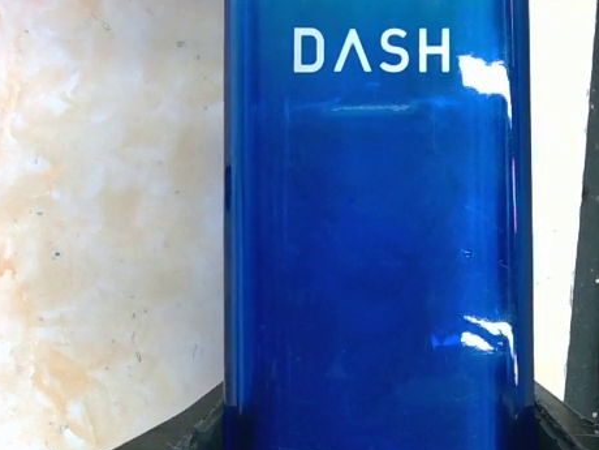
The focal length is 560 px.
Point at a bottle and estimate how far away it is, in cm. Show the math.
Pixel: (378, 418)
Opposite edges: (227, 310), (530, 310)
Size in pixels = 530 - 227 = 303 px
Real size ~ 5.7 cm
Distance from the camera = focal length * real size / size in pixels = 560 * 5.7 / 303 = 10.5 cm
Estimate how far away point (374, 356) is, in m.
0.102
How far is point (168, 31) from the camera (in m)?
0.212
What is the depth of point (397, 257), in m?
0.103
